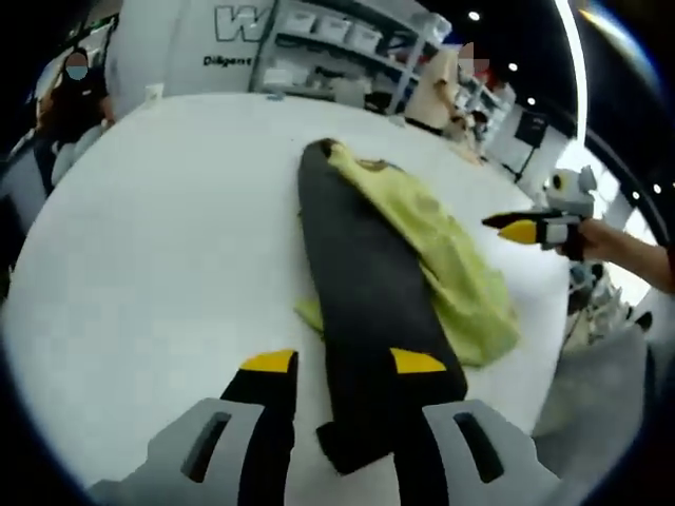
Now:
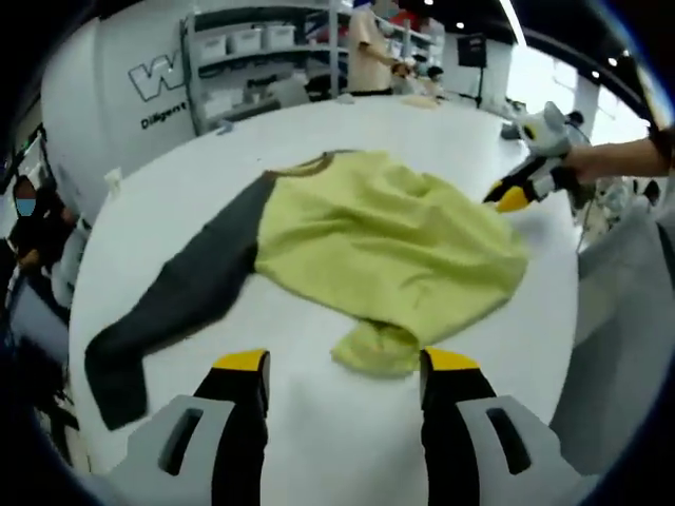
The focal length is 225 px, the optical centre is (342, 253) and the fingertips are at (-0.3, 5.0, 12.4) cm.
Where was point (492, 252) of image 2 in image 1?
[487, 309]
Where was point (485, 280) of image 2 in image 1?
[471, 334]
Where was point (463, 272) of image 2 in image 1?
[454, 314]
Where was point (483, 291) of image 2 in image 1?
[466, 343]
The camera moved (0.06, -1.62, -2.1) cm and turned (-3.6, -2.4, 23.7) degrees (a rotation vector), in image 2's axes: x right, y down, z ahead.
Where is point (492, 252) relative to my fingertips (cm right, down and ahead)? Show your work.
Match in image 1: (487, 309)
Lens distortion: large, but it has little effect on this depth
With the camera's turn undone = (487, 309) rotated by (3.6, 2.4, -23.7) degrees = (507, 230)
Disparity in y = 230 - 252 = -22 px
Pixels from centre = 230 - 253 = -23 px
Depth = (focal length * move down - pixels from centre * move ahead) / disparity = (225 * (-1.62) - (-23) * (-2.1)) / (-22) = (-364.5 - 48.3) / (-22) = -412.8 / (-22) = 18.8 cm
Right of the camera ~ 14.9 cm
Down from the camera ~ -0.1 cm
Offset = (right, down, depth) - fingertips = (14.9, -0.1, 18.8) - (-0.3, 5.0, 12.4) = (15.2, -5.1, 6.4) cm
Between the fingers? no
